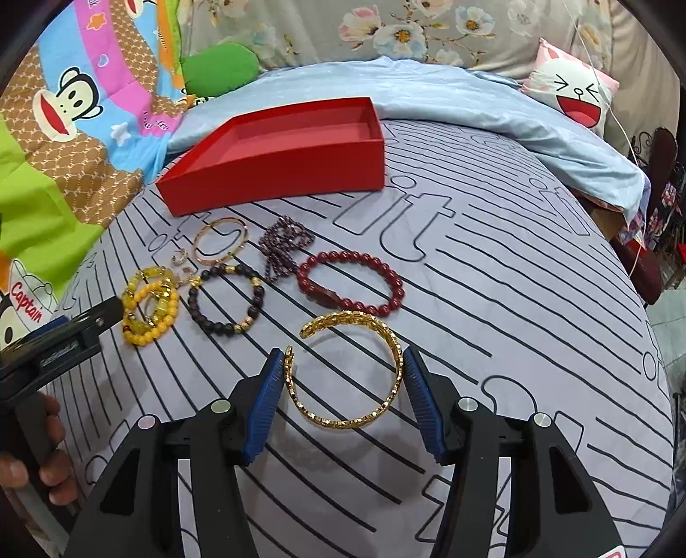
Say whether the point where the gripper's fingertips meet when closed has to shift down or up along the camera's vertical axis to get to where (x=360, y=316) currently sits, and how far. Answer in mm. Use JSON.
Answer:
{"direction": "up", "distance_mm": 21}

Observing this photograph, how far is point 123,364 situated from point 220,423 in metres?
0.161

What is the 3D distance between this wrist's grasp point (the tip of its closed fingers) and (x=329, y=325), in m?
0.025

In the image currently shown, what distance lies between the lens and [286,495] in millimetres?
97

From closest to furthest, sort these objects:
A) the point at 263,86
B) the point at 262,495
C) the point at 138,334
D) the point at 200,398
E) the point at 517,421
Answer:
the point at 517,421 → the point at 262,495 → the point at 200,398 → the point at 138,334 → the point at 263,86

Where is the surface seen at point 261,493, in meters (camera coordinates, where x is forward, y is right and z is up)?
(0.098, -0.041, -0.101)

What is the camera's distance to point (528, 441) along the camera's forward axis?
0.055 m

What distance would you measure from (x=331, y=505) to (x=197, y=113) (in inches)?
32.34

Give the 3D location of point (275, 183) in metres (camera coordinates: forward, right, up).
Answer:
(0.233, -0.065, 0.100)

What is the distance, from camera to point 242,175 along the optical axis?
0.734 feet

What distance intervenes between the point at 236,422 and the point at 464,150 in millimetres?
380

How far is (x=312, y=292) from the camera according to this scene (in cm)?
17.1

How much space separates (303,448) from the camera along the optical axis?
11.4 centimetres

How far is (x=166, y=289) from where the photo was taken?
17.9cm

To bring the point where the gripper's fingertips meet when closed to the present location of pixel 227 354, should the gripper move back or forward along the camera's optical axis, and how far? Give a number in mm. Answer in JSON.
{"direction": "forward", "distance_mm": 22}

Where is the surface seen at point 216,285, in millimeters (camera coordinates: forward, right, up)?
(188, -98, 3)

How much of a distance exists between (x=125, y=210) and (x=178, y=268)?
0.254 meters

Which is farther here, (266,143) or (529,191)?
(266,143)

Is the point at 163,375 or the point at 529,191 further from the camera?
the point at 529,191

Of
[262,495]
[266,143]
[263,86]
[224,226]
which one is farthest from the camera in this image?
[263,86]

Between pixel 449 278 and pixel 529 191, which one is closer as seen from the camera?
pixel 449 278

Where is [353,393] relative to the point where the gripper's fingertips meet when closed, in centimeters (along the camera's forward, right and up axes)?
(0.2, 0.4, -1.8)

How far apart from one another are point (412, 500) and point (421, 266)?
14.5cm

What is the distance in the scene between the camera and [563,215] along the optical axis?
0.205 m

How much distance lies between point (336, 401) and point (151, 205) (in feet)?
1.217

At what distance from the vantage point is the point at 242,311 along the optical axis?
0.559 ft

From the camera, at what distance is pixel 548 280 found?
0.522ft
